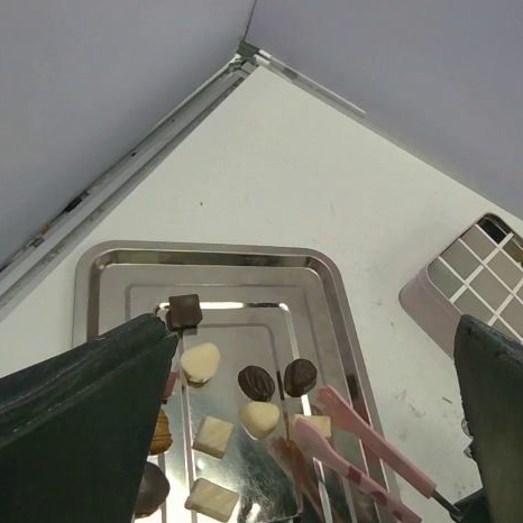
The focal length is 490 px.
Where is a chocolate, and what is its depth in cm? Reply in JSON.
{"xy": [257, 383], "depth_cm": 42.6}
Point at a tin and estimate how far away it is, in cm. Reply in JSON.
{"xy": [429, 312], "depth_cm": 53.0}
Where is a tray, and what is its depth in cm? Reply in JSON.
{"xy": [221, 253], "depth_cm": 49.0}
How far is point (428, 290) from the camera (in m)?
0.52
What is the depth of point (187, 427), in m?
0.40
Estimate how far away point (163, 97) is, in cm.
58.7
